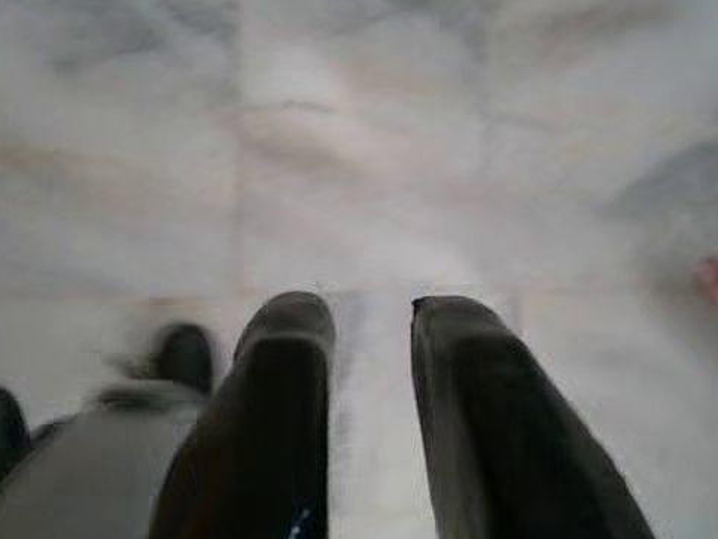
How far away does the floor at (355, 118) sit from the point where this was shot? 0.671 m
What's the camera's distance to the spot at pixel (394, 173)? 0.677 m
Determine whether the spot at pixel (170, 303) is positioned at a distance of less than 0.5 m from the camera. Write 1 for yes and 0 for no. 0
For this image, determine the depth of the spot at pixel (531, 63). 0.707 m
Depth of the spot at pixel (279, 128) from the viewer? 0.660 m
What is the depth value of the spot at pixel (374, 149)? 0.674 m
Depth of the spot at pixel (565, 227) from the viewer? 0.707 m
Are the camera and the spot at pixel (691, 189) separated by more than 1 m? Write 1 for yes and 0 for no. 0
